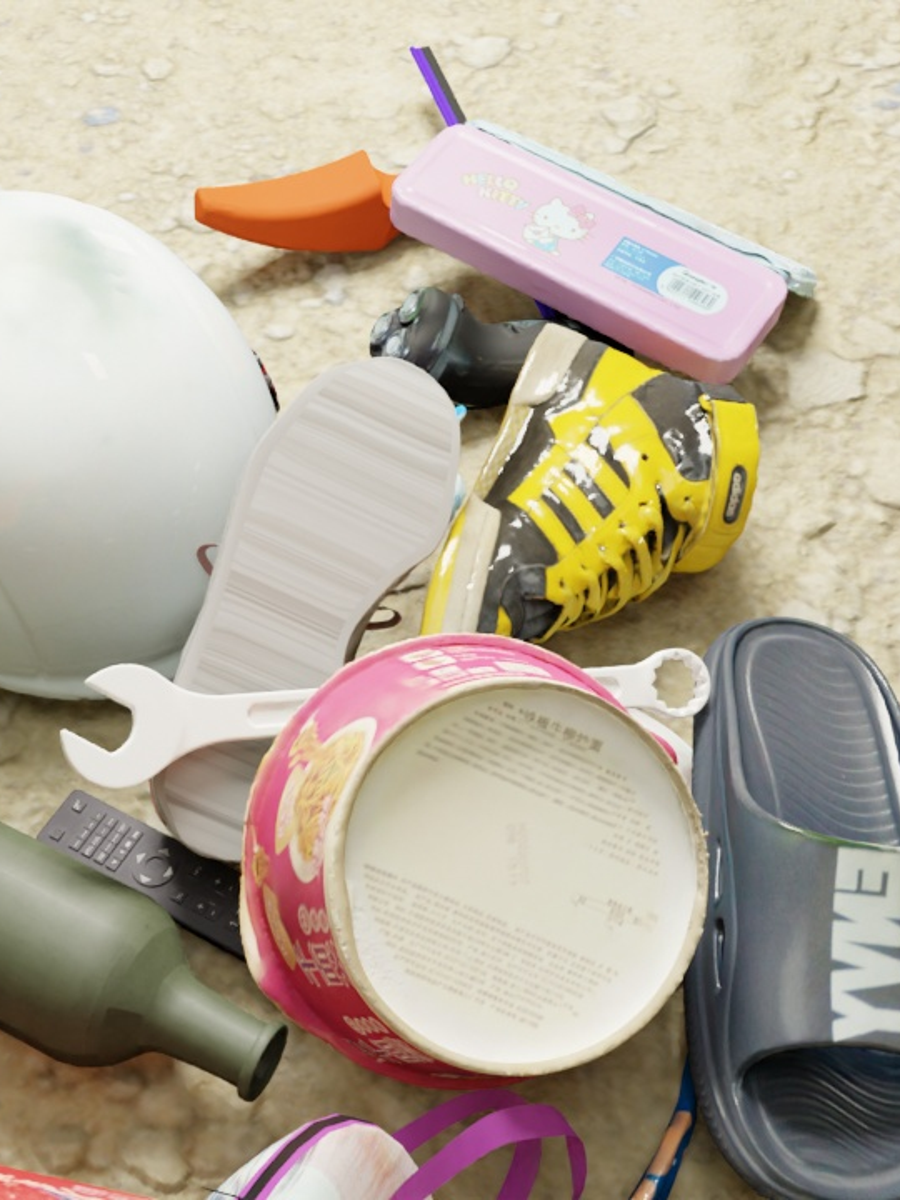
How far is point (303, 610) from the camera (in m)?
0.62
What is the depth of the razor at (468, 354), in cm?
80.2
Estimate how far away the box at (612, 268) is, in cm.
83.3
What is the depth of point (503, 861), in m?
0.52
